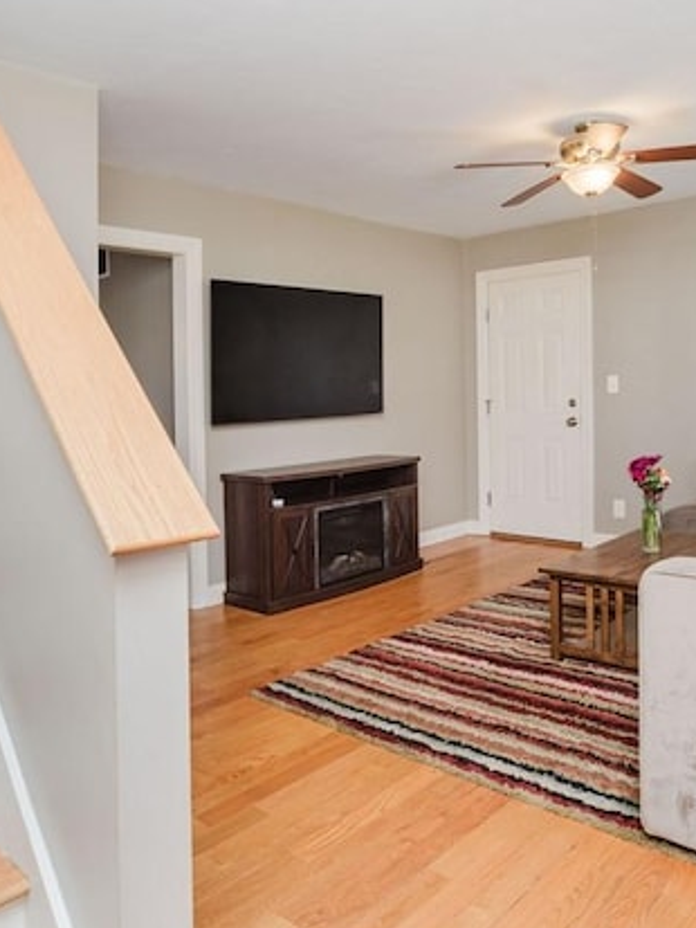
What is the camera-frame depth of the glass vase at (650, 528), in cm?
346.7
